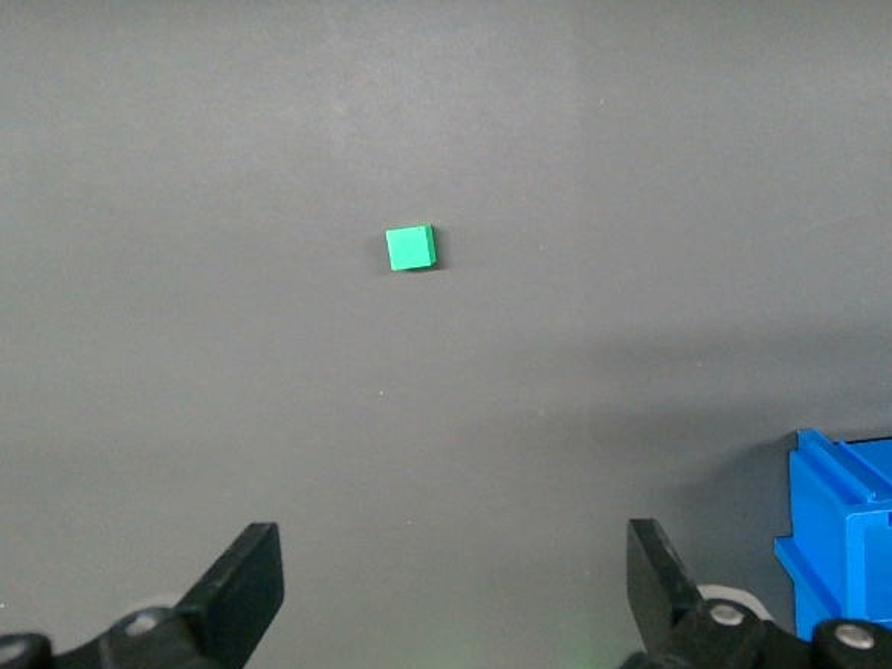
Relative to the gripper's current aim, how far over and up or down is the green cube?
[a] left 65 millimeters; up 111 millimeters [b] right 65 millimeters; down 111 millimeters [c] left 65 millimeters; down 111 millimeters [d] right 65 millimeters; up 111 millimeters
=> a
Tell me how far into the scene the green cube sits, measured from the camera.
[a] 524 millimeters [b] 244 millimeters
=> a
